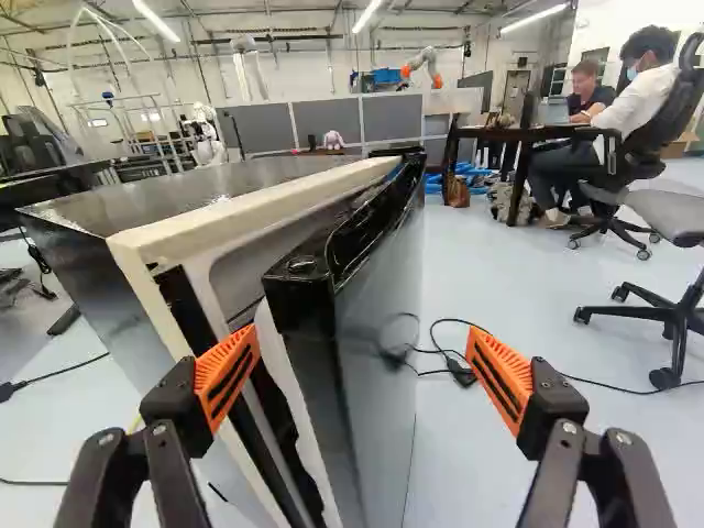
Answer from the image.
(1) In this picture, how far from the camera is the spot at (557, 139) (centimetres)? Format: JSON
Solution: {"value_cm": 183.7}
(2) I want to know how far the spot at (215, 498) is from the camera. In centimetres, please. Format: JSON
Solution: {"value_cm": 68.1}
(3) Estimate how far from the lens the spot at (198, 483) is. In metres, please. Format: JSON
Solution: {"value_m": 0.712}
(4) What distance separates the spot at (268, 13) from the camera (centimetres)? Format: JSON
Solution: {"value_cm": 553.9}
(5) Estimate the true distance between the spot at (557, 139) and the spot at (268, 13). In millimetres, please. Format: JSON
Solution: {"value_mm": 6883}
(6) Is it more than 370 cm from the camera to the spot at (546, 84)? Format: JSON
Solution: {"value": true}
